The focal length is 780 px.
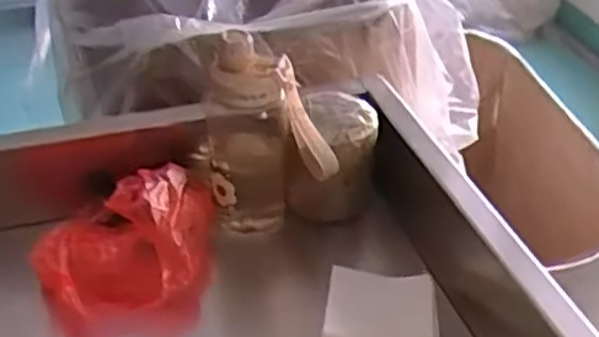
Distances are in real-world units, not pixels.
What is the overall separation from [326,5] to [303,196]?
29.0cm

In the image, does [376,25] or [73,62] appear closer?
[376,25]

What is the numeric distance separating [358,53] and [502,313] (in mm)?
387

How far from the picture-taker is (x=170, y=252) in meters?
0.745

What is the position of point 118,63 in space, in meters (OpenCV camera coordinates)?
(-0.284, -0.165, 1.227)

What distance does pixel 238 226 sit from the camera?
33.28 inches

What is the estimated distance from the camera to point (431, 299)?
705 millimetres

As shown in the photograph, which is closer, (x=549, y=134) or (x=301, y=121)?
(x=301, y=121)

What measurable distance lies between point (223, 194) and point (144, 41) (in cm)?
42.5

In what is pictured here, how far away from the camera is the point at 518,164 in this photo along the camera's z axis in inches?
68.70

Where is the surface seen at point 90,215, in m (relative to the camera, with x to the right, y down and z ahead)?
(-0.224, 0.051, 0.832)

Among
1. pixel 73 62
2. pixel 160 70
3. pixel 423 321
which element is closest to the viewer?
pixel 423 321

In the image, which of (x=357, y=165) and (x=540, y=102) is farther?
(x=540, y=102)

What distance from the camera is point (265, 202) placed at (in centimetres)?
86.7

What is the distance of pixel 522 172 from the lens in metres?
1.769

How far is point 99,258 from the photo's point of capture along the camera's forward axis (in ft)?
2.556

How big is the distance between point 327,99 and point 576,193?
1114 millimetres

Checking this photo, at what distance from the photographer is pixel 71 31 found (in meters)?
1.417

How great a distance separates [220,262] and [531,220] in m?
1.213

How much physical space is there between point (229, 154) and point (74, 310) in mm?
243

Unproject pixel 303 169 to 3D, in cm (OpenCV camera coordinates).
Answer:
(0.4, 0.1, 83.8)

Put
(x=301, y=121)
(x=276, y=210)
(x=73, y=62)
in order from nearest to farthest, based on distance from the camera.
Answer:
(x=301, y=121)
(x=276, y=210)
(x=73, y=62)

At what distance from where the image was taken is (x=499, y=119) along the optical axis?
163.4 centimetres
